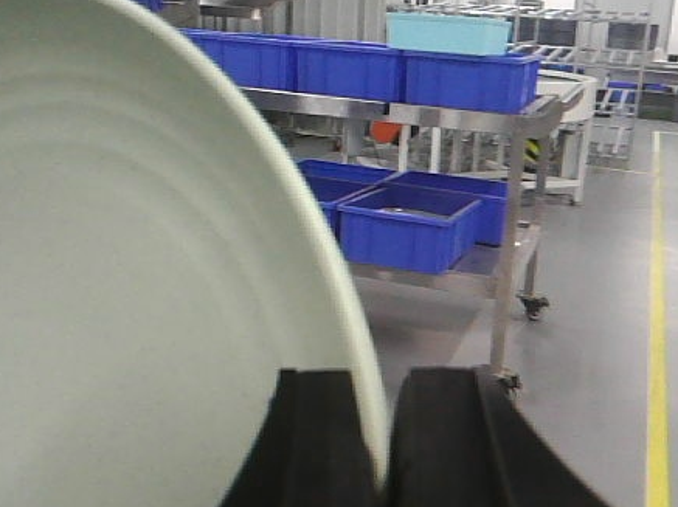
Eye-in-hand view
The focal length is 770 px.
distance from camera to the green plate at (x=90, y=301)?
The camera's distance to the green plate at (x=90, y=301) comes out to 0.175 meters.
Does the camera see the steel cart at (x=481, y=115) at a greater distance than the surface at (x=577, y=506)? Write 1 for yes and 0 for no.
1
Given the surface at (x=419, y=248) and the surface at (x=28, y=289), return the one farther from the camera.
Comparing the surface at (x=419, y=248) with the surface at (x=28, y=289), the object at greater depth is the surface at (x=419, y=248).
